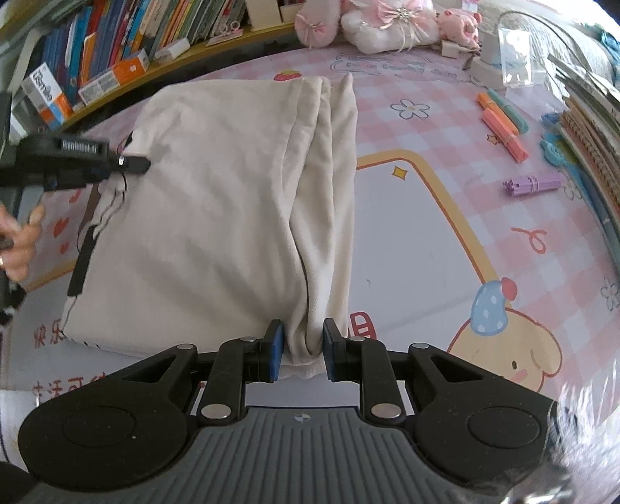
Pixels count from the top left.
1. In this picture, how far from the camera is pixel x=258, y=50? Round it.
54 cm, roughly.
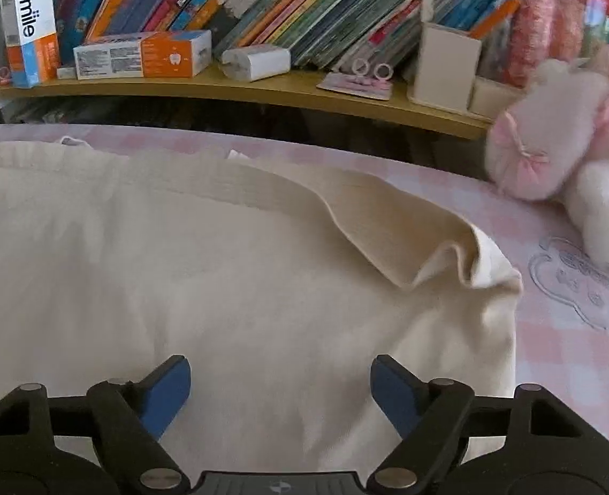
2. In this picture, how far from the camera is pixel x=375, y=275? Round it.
21 cm, roughly.
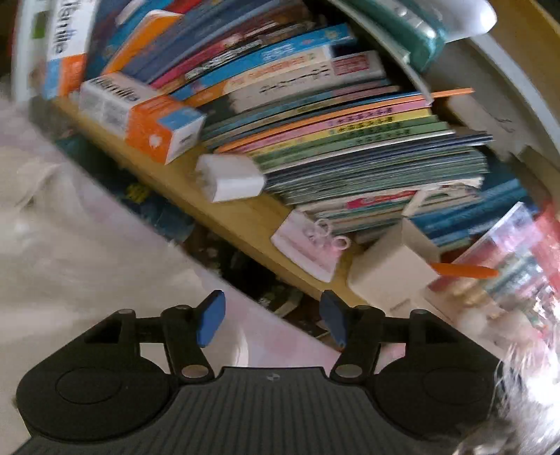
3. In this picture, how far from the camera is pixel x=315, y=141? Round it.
22 cm, roughly.
